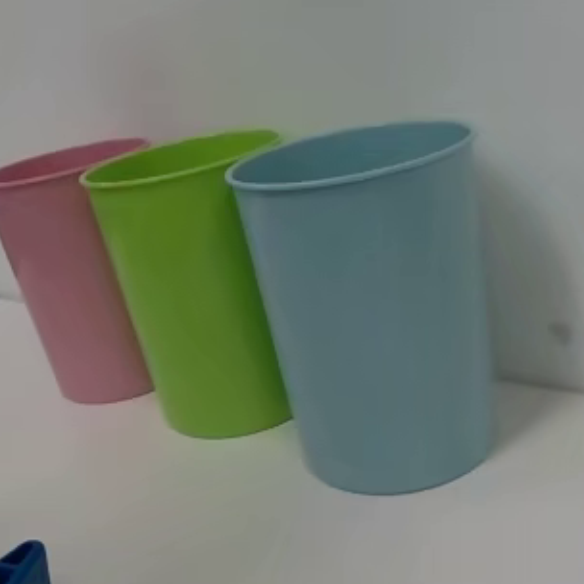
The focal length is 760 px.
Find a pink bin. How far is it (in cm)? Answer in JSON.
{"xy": [48, 231], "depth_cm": 65.0}
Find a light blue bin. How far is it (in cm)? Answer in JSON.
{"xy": [371, 283], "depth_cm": 44.8}
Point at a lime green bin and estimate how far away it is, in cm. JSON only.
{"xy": [179, 252], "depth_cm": 55.5}
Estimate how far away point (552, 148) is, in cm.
52.9
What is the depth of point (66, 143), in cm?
84.5
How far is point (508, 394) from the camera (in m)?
0.608
